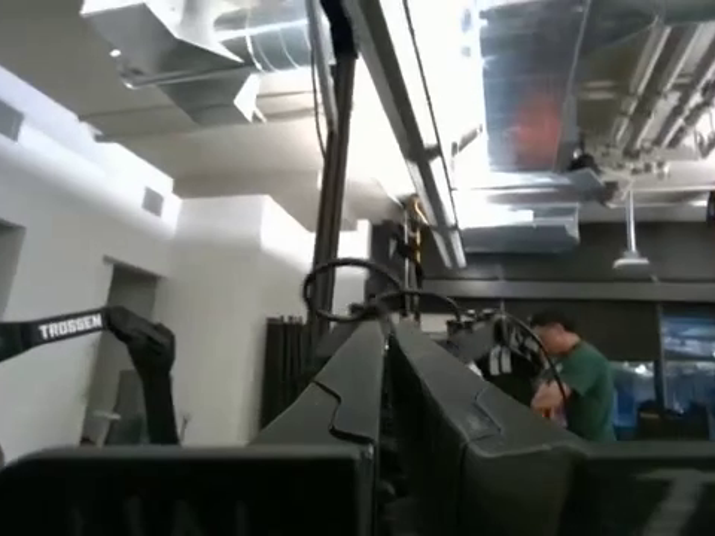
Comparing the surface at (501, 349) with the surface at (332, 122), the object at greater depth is the surface at (332, 122).
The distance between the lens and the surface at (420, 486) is 0.078 m.
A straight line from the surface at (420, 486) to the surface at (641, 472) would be 0.049 m long.
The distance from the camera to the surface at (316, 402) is 0.068 m.
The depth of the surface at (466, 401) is 0.067 m.
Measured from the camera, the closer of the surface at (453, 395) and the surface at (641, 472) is the surface at (641, 472).
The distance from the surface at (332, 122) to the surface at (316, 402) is 1.092 m.
